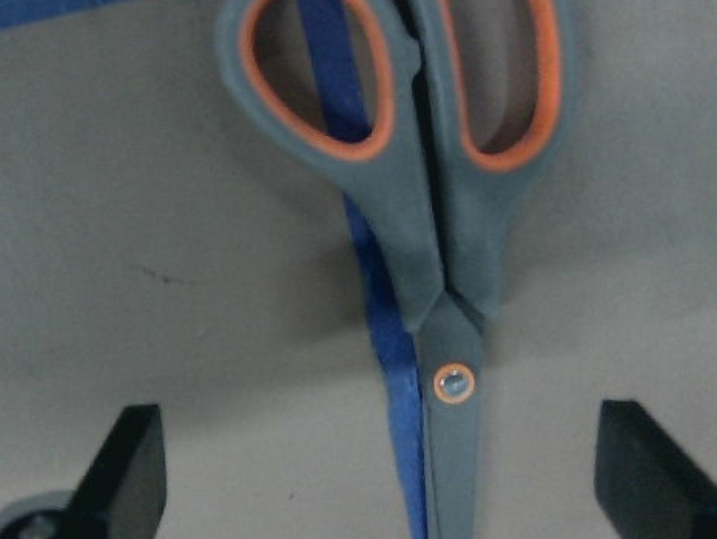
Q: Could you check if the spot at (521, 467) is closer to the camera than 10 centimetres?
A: No.
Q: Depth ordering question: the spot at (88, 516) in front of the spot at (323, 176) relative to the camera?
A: Yes.
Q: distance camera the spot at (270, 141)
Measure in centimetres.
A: 16.4 centimetres.
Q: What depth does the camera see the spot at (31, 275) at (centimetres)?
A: 16.4 centimetres.
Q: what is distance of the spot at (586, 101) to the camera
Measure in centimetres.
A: 17.1 centimetres.
